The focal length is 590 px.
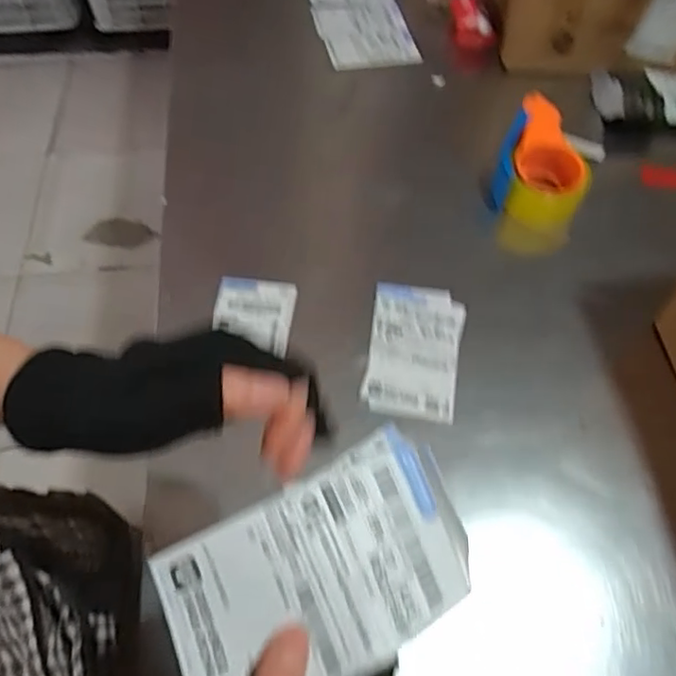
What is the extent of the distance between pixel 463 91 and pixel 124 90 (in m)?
1.472

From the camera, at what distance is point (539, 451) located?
0.535 metres

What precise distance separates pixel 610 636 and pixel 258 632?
0.351 metres

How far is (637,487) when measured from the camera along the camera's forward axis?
50.8 centimetres

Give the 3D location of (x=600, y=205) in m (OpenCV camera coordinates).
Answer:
(0.337, -0.169, 0.733)

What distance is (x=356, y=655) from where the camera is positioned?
0.829 ft

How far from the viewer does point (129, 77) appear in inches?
74.91

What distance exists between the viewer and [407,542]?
0.275 m

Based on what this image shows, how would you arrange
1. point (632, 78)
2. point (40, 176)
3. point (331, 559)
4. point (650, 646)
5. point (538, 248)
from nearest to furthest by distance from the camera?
1. point (331, 559)
2. point (650, 646)
3. point (538, 248)
4. point (632, 78)
5. point (40, 176)

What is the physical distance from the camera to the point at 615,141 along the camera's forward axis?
0.773 m

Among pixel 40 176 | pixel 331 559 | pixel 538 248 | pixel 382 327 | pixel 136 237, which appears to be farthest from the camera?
pixel 40 176

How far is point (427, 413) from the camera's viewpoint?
1.780 feet

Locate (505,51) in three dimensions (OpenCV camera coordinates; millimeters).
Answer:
(237, -404, 797)

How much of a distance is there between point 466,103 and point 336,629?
2.225 ft

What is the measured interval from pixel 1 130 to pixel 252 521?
2.006 m

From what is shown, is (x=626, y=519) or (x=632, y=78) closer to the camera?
(x=626, y=519)

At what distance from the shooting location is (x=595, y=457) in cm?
52.0

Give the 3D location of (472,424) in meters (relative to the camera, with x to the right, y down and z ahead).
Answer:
(0.126, 0.079, 0.554)

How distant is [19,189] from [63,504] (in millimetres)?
1600

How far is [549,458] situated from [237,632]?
1.168 ft

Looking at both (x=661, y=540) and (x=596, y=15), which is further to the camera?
(x=596, y=15)

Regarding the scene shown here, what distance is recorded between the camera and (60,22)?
5.961 feet

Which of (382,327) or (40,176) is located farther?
(40,176)
